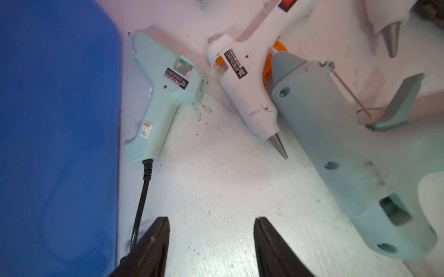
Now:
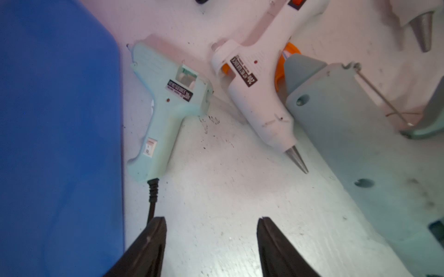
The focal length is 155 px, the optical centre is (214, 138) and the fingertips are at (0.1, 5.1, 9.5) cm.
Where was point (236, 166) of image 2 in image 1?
[226, 151]
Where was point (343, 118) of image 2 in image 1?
[317, 108]
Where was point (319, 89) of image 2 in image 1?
[298, 82]
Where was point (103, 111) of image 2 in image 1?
[103, 94]
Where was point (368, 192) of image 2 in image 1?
[334, 173]
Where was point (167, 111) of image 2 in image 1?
[163, 97]
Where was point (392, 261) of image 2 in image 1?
[355, 239]
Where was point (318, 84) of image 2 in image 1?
[298, 78]
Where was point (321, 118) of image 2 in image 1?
[299, 108]
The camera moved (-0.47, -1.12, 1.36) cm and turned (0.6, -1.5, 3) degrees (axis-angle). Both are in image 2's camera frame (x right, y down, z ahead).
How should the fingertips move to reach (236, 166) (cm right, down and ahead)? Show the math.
Match in image 1: (226, 151)
Lens distortion: small, but non-square pixels can throw off triangulation
Depth by eye ≈ 15.5 cm
Right of the camera ≈ 2.2 cm
Down from the camera ≈ 2.6 cm
From the fingertips = (right, down, depth) − fingertips = (2.2, 2.6, 15.5) − (0.1, 5.1, 9.5) = (2.1, -2.5, 6.0) cm
Between the fingers? no
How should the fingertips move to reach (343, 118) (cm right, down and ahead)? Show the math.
Match in image 1: (317, 108)
Lens distortion: small
Without the rotation = (317, 108) rotated by (-0.6, 1.5, -3) degrees = (321, 104)
Disparity in x = 321 − 343 = -22 px
Pixels from centre = 321 − 214 = 107 px
Depth = (focal length × move right − pixels from centre × move ahead) ÷ disparity = (155 × (-0.47) − 107 × 1.36) ÷ (-22) = (-72.85 − 145.52) ÷ (-22) = -218.37 ÷ (-22) = 9.9 cm
Right of the camera = (x − centre x) × depth ÷ focal length = (343 − 214) × 9.9 ÷ 155 = 8.2 cm
Down from the camera = (y − centre y) × depth ÷ focal length = (118 − 138) × 9.9 ÷ 155 = -1.3 cm
From the fingertips = (right, down, depth) − fingertips = (8.2, -1.3, 9.9) − (0.1, 5.1, 9.5) = (8.1, -6.4, 0.4) cm
Between the fingers? no
